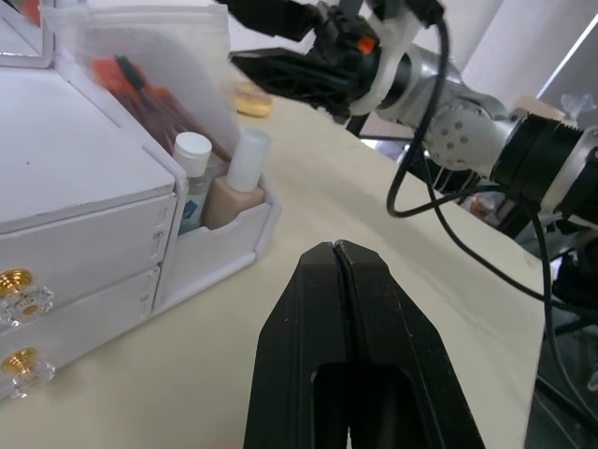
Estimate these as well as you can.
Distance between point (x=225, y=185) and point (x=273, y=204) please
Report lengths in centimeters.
It comes to 4.5 centimetres.

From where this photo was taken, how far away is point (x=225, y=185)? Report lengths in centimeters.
It's roughly 27.9 centimetres from the lens.

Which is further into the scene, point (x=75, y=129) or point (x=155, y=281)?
Farther: point (x=155, y=281)

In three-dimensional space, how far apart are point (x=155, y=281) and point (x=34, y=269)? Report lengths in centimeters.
~7.9 centimetres

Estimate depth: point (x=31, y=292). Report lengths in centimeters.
I'd estimate 15.2 centimetres.

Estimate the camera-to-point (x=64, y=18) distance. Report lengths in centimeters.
Roughly 21.2 centimetres from the viewpoint.

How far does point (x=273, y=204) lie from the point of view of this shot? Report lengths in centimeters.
Depth: 30.5 centimetres.

